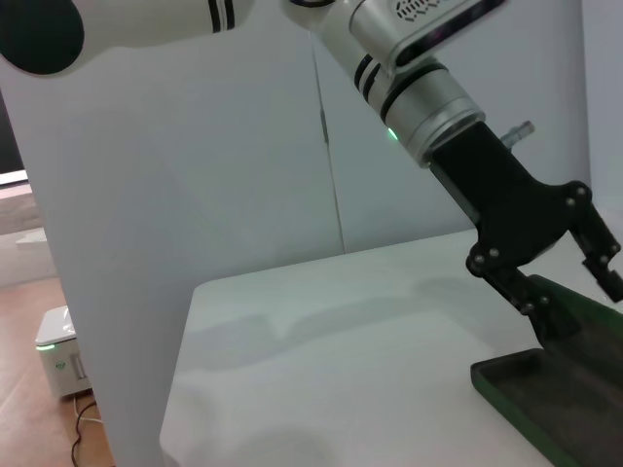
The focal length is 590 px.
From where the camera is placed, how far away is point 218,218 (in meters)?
0.78

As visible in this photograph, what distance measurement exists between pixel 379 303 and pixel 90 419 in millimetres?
1142

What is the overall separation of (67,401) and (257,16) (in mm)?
1295

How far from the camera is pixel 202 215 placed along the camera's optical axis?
775 millimetres

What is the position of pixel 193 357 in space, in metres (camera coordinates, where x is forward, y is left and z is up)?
(0.582, 0.123, -0.121)

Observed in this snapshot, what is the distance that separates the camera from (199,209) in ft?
2.53

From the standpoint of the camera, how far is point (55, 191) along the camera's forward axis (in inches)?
28.43

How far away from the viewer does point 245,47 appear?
737 millimetres

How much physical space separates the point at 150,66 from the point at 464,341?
47.9 centimetres

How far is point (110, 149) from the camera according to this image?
72.3 cm

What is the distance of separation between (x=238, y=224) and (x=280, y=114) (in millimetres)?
156

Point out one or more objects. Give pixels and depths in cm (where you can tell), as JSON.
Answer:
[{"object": "small white box", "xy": [58, 351], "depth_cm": 155.8}, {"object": "case", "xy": [555, 390]}]

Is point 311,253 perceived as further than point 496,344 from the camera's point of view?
Yes

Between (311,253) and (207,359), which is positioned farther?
(311,253)

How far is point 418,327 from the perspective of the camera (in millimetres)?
588

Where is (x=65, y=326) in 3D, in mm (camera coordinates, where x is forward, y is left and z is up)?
(1618, 686, -249)

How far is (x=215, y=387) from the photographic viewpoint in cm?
52.2
